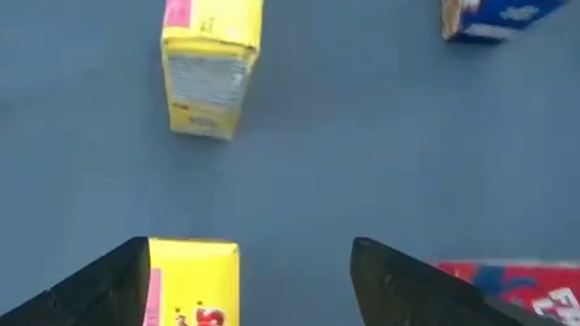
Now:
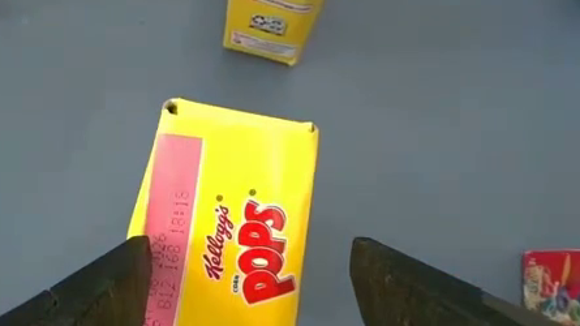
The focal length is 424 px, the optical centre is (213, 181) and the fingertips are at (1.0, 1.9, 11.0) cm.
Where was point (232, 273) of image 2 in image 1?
out of view
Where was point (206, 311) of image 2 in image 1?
out of view
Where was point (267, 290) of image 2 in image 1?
out of view
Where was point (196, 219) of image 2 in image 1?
out of view
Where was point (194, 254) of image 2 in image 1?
out of view
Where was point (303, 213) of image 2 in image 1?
[235, 308]
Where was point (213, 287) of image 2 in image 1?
out of view
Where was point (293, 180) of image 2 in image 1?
[226, 288]
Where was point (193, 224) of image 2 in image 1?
out of view
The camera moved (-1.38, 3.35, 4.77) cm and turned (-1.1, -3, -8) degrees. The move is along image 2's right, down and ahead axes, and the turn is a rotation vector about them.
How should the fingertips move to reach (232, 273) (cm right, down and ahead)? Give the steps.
In image 1: out of view, so can't triangulate
Estimated depth ≈ 10.1 cm
Right of the camera = (x - centre x) × depth / focal length = (232 - 213) × 10.1 / 424 = 0.5 cm
Down from the camera = (y - centre y) × depth / focal length = (273 - 181) × 10.1 / 424 = 2.2 cm
From the fingertips = (right, down, depth) - fingertips = (0.5, 2.2, 10.1) - (1.0, 1.9, 11.0) = (-0.5, 0.3, -0.9) cm
Would closing now pinch that exact spot? yes
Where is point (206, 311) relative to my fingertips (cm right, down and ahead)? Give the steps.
In image 1: out of view, so can't triangulate
Estimated depth ≈ 10.0 cm
Right of the camera = (x - centre x) × depth / focal length = (206 - 213) × 10.0 / 424 = -0.2 cm
Down from the camera = (y - centre y) × depth / focal length = (311 - 181) × 10.0 / 424 = 3.1 cm
From the fingertips = (right, down, depth) - fingertips = (-0.2, 3.1, 10.0) - (1.0, 1.9, 11.0) = (-1.2, 1.2, -1.0) cm
Would closing now pinch that exact spot? yes
